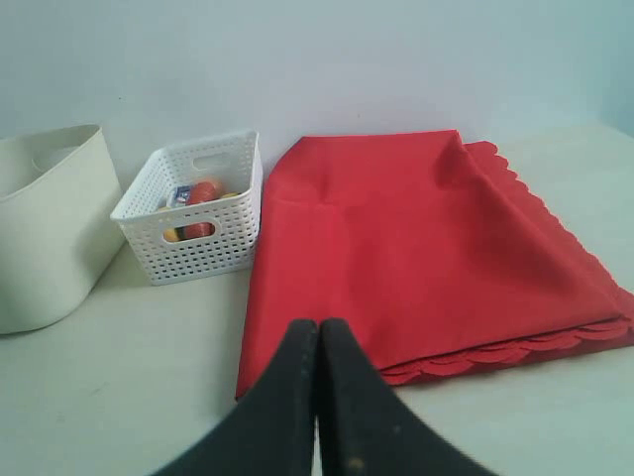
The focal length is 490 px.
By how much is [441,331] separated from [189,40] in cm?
44.7

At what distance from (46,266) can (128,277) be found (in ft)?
0.306

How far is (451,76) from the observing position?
64.1cm

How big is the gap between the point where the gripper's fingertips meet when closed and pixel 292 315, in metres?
0.292

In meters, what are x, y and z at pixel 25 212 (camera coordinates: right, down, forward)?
(-0.261, -0.005, 0.443)

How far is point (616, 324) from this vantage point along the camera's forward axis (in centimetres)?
34.3

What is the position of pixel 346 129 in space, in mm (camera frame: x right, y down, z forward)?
(43, -121, 667)

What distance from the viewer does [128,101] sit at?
626 millimetres

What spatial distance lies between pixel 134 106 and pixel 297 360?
606 millimetres

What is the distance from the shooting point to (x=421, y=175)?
2.010ft

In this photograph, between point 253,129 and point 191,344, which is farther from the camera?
point 253,129

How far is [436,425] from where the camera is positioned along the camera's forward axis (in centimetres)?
31.6

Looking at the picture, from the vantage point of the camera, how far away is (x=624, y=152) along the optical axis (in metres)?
0.601

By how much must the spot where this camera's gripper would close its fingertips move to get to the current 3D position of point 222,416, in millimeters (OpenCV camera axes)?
(-68, 109, 233)

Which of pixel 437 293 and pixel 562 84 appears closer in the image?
pixel 437 293

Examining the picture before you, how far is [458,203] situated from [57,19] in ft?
1.661

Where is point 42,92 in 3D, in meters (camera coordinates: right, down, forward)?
(-0.339, -0.156, 0.613)

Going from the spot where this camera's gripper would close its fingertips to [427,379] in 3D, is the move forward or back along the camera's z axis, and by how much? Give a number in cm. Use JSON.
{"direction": "forward", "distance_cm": 22.3}

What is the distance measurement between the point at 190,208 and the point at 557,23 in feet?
1.652

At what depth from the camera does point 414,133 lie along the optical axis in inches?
25.89

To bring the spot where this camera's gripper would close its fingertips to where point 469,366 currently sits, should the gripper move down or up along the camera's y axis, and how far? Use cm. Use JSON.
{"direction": "down", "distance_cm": 6.8}

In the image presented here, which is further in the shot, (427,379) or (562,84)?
(562,84)

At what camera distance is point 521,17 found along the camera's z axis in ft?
1.996

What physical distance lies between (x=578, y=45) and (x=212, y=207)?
20.06 inches

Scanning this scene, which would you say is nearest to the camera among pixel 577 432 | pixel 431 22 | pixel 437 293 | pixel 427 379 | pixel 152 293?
pixel 577 432

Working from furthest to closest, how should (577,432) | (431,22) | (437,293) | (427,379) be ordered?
(431,22)
(437,293)
(427,379)
(577,432)

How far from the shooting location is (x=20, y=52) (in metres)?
0.588
